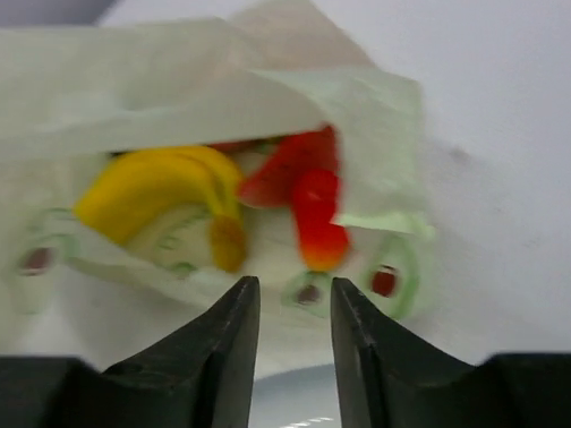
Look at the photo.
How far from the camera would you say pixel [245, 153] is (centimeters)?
~35.9 cm
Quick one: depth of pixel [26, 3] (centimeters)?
~56.7 cm
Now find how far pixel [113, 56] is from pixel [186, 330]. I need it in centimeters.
~25.0 cm
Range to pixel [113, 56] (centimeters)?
~29.2 cm
